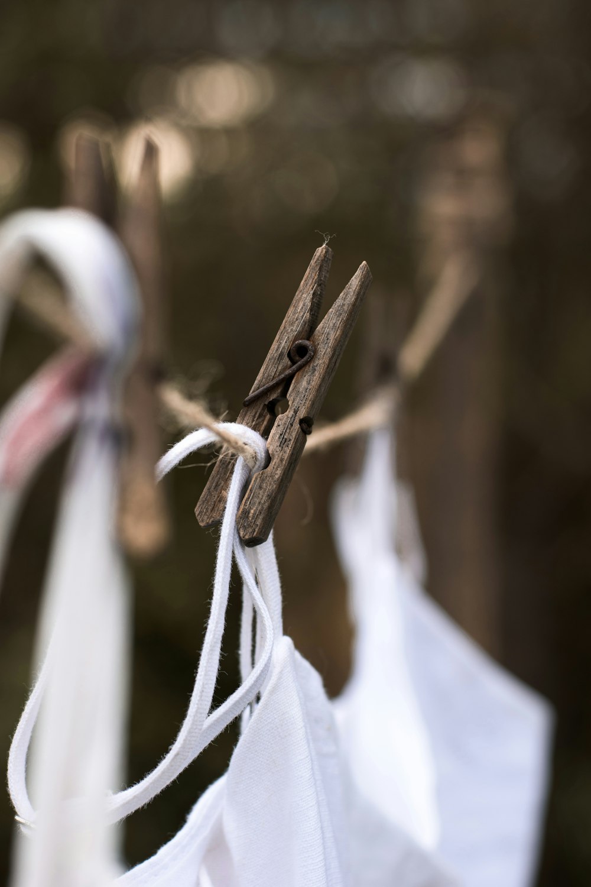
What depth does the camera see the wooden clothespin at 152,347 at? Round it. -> approximately 9 inches
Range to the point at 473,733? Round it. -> approximately 13 inches
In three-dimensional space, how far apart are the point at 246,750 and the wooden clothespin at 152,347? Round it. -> approximately 3 inches
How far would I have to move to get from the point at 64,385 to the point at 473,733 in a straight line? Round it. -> approximately 8 inches
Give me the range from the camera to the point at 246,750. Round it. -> approximately 7 inches
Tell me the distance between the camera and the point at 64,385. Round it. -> approximately 7 inches
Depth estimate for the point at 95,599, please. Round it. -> approximately 7 inches
